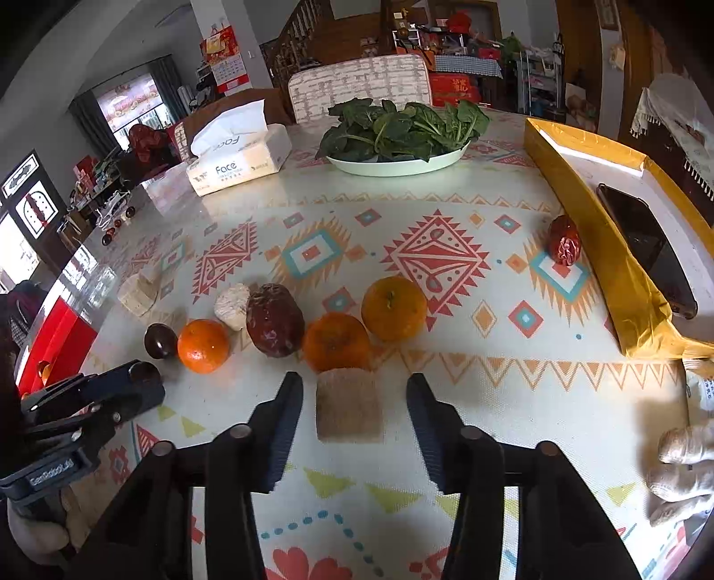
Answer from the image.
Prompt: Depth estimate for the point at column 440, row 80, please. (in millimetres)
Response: 1339 millimetres or so.

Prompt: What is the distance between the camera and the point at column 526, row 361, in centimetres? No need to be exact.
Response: Roughly 12 centimetres from the viewpoint.

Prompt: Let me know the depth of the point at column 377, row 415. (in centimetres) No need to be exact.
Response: Maybe 10 centimetres.

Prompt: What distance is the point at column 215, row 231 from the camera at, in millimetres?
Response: Approximately 268 millimetres.

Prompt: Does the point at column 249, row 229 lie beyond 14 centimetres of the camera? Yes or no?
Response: yes

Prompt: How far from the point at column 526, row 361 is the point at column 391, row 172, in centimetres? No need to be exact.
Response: roughly 21 centimetres

